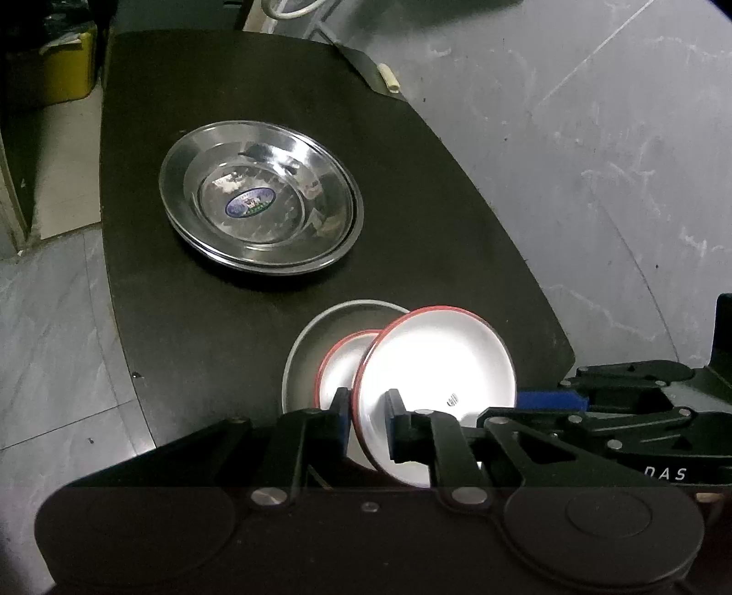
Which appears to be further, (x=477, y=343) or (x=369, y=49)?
(x=369, y=49)

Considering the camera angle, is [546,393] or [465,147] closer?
[546,393]

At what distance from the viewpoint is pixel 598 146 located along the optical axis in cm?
33.2

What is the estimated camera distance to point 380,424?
148mm

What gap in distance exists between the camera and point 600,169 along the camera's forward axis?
341 millimetres

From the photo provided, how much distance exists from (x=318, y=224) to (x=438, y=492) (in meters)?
0.25

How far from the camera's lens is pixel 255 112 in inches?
12.77

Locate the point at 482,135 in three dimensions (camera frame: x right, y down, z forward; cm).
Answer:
(17.9, -27.7, 45.9)

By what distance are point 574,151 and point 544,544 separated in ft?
1.58

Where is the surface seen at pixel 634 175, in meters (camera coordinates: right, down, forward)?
(0.339, -0.174, 0.306)

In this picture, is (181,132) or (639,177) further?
(639,177)

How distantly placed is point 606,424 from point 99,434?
39.89 inches

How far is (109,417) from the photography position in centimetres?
68.4

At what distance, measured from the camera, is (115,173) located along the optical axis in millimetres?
210

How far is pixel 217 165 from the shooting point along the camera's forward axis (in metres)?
0.25

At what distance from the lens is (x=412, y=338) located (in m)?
0.17

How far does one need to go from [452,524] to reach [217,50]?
0.57 meters
